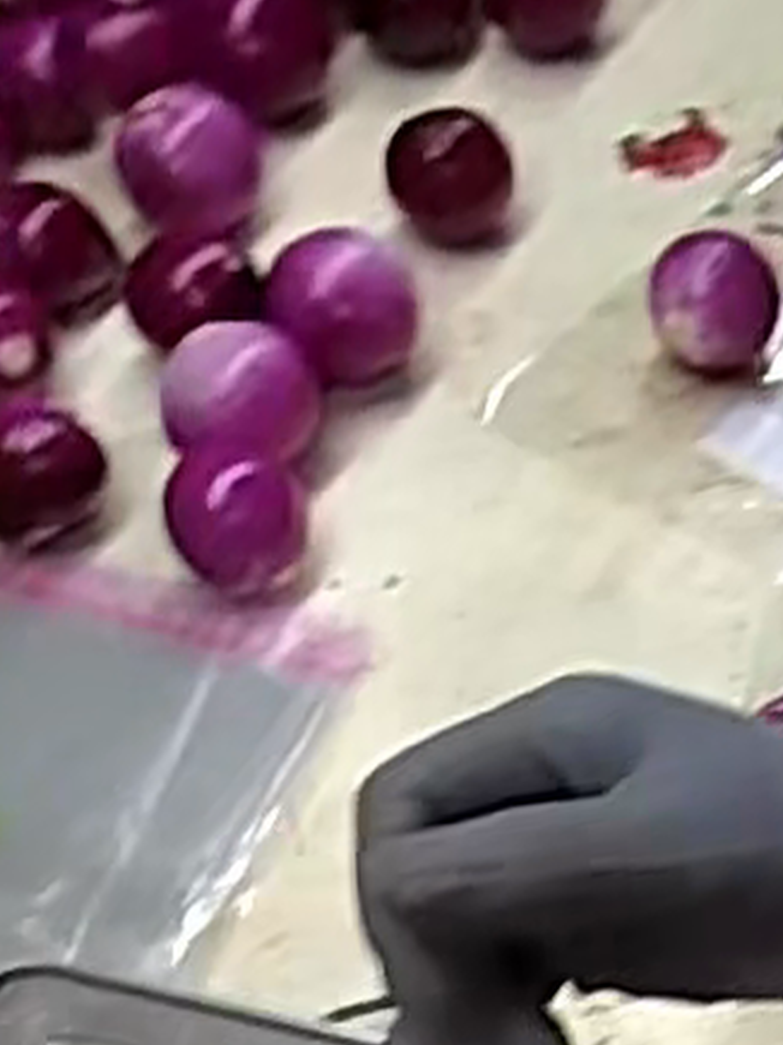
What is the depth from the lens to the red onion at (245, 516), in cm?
83.3
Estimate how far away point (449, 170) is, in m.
0.935
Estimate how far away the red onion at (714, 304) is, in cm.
88.5
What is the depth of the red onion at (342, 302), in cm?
89.6
